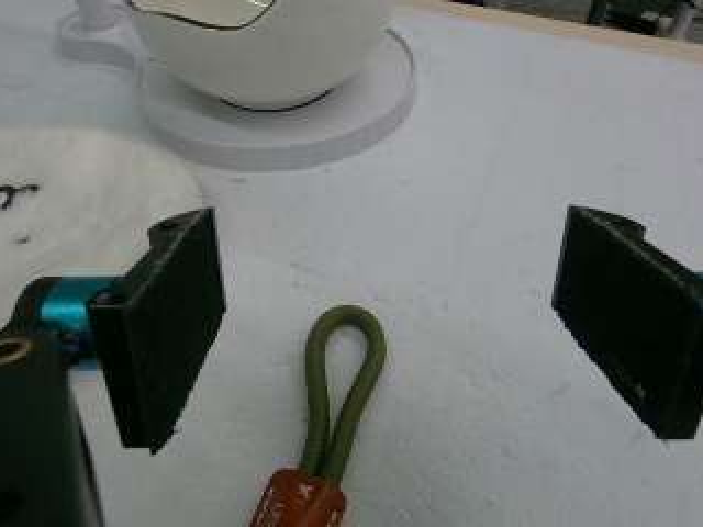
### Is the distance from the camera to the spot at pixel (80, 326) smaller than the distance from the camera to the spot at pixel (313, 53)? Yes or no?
Yes.

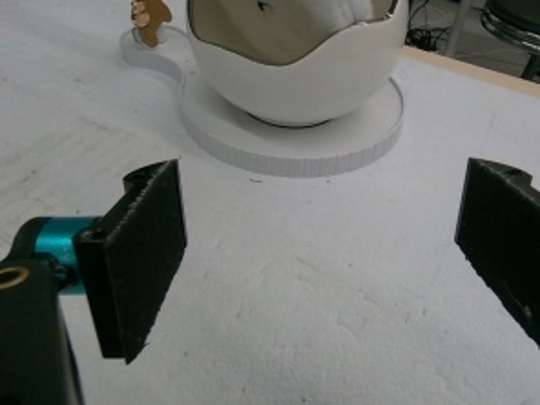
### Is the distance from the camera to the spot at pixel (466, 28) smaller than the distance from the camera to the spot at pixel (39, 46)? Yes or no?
No.

